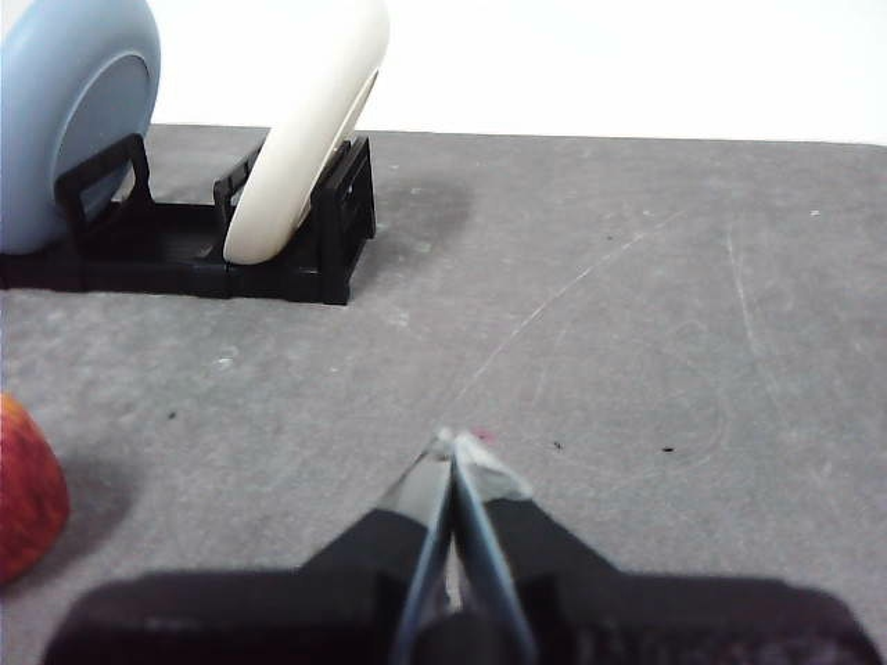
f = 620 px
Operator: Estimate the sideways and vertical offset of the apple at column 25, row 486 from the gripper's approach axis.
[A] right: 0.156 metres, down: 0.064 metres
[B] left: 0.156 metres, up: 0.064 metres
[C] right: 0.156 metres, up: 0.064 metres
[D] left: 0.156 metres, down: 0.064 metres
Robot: D
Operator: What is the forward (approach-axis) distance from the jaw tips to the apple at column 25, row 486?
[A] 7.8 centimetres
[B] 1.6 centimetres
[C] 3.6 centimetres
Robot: A
